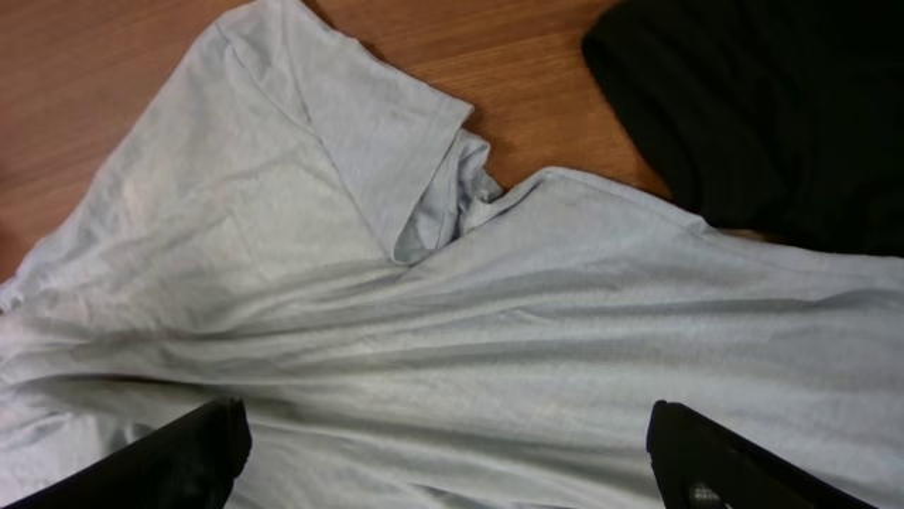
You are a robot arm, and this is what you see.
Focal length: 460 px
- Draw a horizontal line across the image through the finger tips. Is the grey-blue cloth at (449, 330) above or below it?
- In the image, the grey-blue cloth at (449, 330) is above the finger tips.
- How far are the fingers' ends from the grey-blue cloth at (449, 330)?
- Around 214 mm, I'd say.
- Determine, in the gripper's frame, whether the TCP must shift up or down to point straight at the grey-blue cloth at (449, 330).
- Move down.
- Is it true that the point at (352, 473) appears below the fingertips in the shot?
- Yes.
